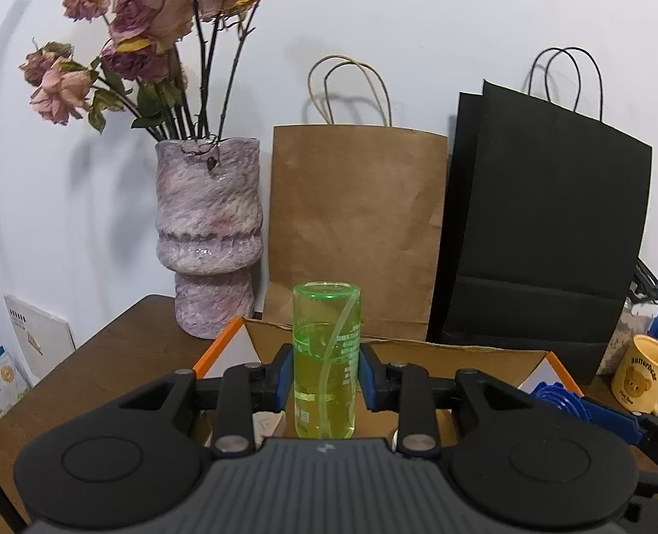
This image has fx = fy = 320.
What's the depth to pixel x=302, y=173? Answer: around 0.358 metres
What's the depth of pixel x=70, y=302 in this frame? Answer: around 0.567 metres
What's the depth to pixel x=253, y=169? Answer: around 0.334 metres
